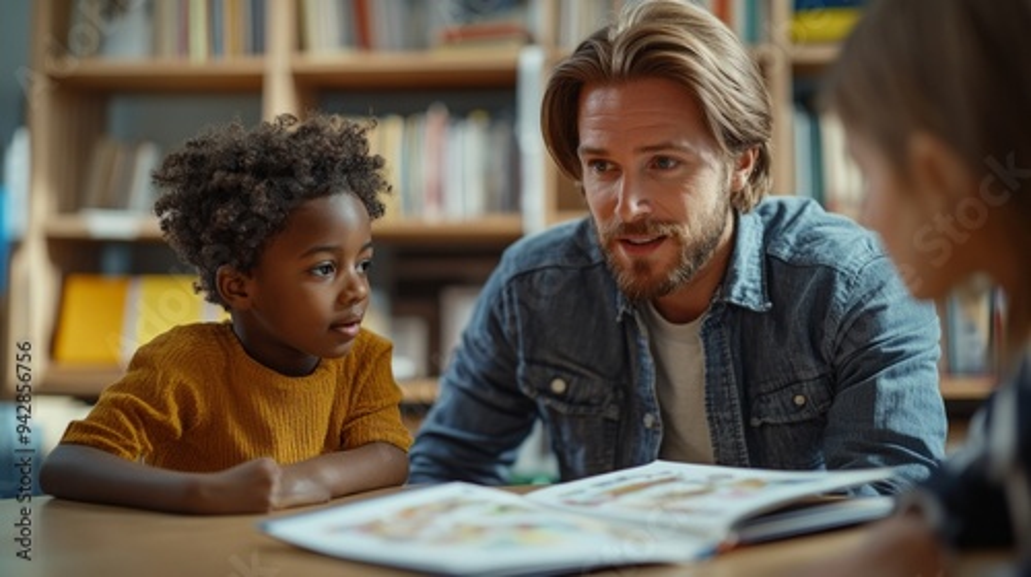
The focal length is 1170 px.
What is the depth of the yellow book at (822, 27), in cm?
263.9
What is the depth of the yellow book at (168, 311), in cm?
286.3
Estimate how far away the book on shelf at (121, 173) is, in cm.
290.6
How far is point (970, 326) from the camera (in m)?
2.561
